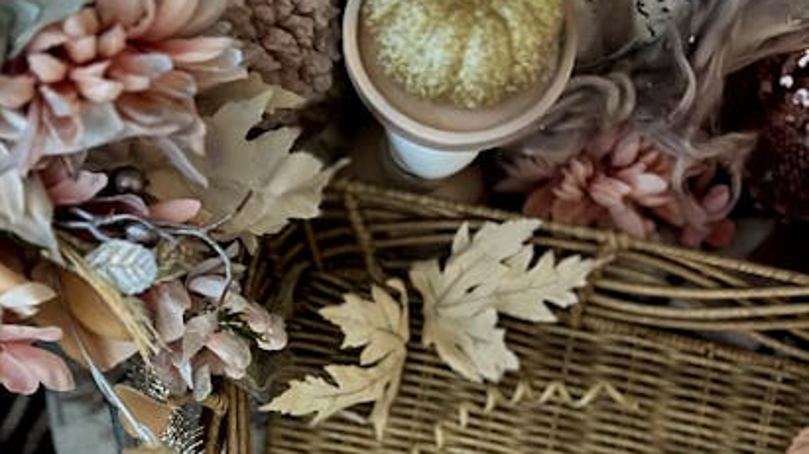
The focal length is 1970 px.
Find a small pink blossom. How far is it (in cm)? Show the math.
Location: (628, 191)
Edges: (518, 171), (729, 209)
Apparent size = √((729 - 518)² + (209 - 171)²) = 214 px
Physical size ≈ 9.5 cm
Distance from the camera = focal length × physical size / apparent size = 1970 × 9.5 / 214 = 87.5 cm
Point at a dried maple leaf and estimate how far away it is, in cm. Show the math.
Location: (491, 295)
Edges: (424, 344), (577, 256)
Apparent size = √((577 - 424)² + (344 - 256)²) = 177 px
Physical size ≈ 7.6 cm
Distance from the camera = focal length × physical size / apparent size = 1970 × 7.6 / 177 = 84.6 cm
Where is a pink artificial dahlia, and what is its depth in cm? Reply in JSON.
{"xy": [123, 61], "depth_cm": 66.2}
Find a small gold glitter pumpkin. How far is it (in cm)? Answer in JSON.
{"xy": [465, 8], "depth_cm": 72.9}
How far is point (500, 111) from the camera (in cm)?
76.3
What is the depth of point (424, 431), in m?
0.868
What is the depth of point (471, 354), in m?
0.850
